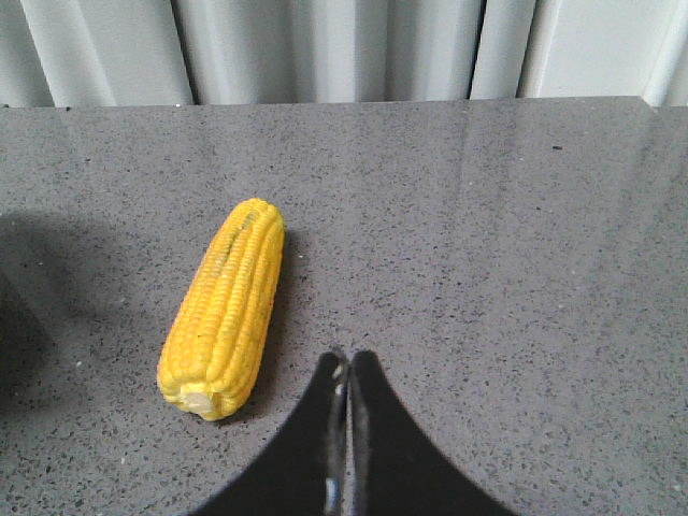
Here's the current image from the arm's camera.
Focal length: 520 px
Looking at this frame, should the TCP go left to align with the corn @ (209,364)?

Yes.

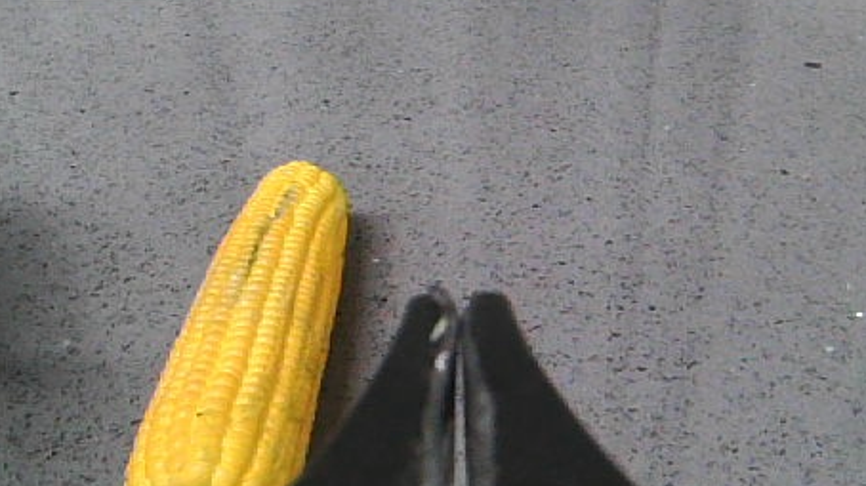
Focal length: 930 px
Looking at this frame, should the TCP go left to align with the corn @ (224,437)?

Yes.

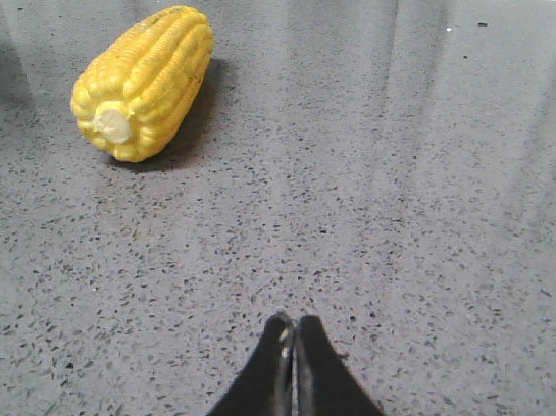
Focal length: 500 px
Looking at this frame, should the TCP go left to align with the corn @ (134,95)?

Yes.

